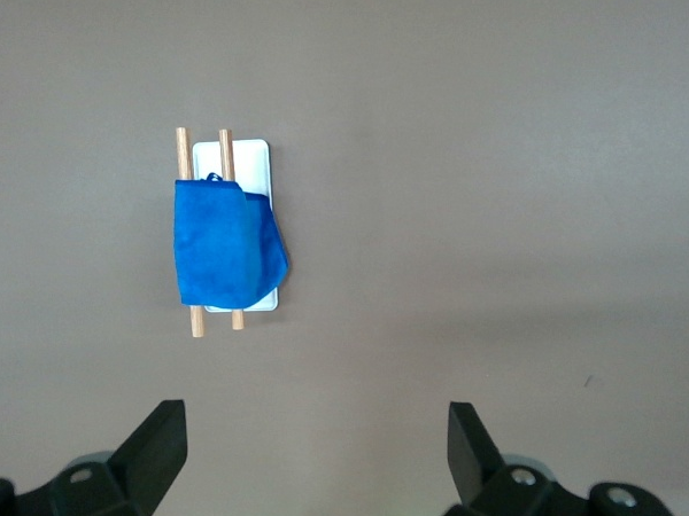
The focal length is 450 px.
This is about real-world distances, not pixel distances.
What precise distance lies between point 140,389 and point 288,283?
28.0 centimetres

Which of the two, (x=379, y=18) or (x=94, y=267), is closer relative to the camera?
(x=379, y=18)

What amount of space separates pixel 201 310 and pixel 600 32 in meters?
0.64

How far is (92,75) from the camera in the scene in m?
0.62

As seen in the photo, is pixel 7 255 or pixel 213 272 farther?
pixel 7 255

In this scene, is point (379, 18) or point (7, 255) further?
point (7, 255)

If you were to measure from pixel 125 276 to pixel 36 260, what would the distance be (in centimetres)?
13.7

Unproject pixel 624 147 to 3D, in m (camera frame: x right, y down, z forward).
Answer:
(0.387, -0.153, 0.611)

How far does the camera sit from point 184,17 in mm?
614

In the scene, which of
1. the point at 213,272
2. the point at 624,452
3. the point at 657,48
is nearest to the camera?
the point at 213,272

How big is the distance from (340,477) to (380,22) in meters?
0.66

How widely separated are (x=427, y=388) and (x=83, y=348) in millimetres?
519

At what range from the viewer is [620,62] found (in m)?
0.60

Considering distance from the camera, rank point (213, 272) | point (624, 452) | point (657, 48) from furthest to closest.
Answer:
1. point (624, 452)
2. point (657, 48)
3. point (213, 272)

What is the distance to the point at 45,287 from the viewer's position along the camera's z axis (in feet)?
2.16

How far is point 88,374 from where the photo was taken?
66.9cm

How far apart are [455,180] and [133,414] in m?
0.59

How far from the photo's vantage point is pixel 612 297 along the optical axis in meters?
0.63

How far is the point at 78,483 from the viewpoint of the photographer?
0.10 m

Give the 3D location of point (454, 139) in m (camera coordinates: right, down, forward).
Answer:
(0.152, -0.165, 0.617)

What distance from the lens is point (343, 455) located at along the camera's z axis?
66.8cm

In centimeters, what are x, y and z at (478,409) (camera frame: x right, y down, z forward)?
(19.8, 22.5, 65.4)

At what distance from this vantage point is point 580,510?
0.10 meters
